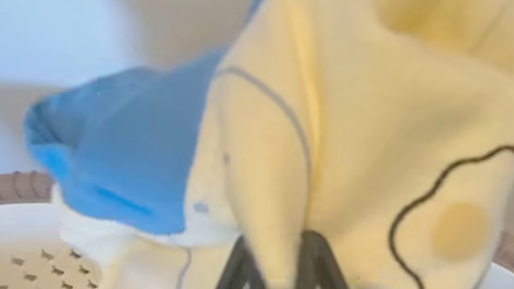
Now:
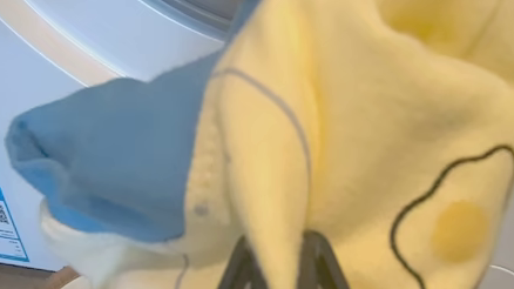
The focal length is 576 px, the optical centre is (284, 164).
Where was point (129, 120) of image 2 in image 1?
moved
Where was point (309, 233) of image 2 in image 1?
moved
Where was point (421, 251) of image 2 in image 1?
moved
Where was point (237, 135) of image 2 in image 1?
moved
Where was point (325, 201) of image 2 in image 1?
moved
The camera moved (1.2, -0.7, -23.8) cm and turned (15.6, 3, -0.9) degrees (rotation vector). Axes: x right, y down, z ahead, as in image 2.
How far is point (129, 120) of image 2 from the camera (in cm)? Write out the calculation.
Same point in image 1: it moved, so can't triangulate
Depth ~ 11.4 cm
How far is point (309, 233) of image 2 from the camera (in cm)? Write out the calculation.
Same point in image 1: it moved, so can't triangulate
Depth ~ 9.3 cm
